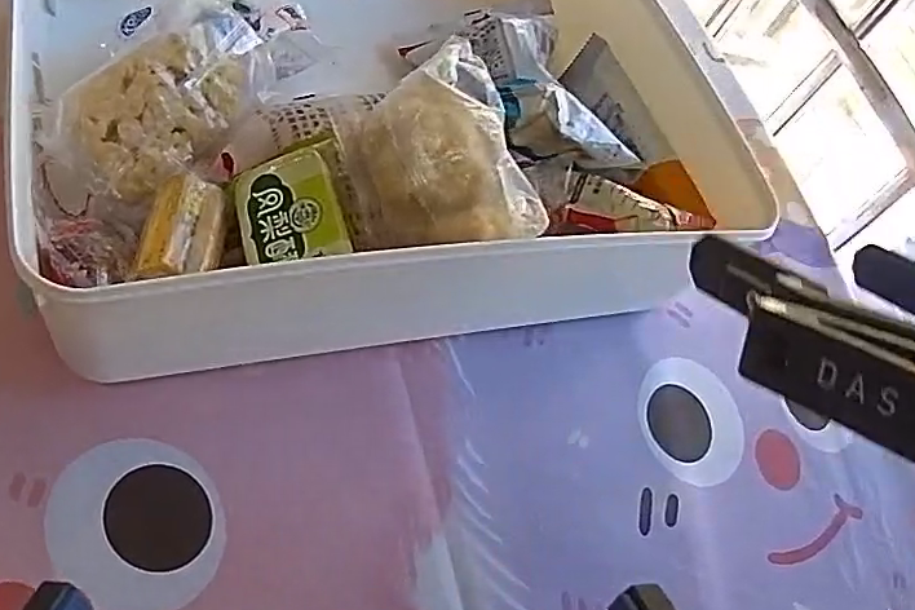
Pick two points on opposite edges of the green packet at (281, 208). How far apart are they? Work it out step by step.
Actual size ≈ 4.0 cm
Edges: (238, 217), (339, 197)
Size in the image = √((339 − 238)² + (217 − 197)²) = 103 px
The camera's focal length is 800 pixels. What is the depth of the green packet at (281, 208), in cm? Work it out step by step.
Distance = focal length × actual size ÷ size in the image = 800 × 4.0 ÷ 103 = 31.1 cm
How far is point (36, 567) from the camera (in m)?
0.275
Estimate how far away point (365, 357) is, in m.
0.339
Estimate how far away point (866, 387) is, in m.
0.148
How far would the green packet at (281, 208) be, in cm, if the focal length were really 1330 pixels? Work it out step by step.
Distance = focal length × actual size ÷ size in the image = 1330 × 4.0 ÷ 103 = 51.7 cm
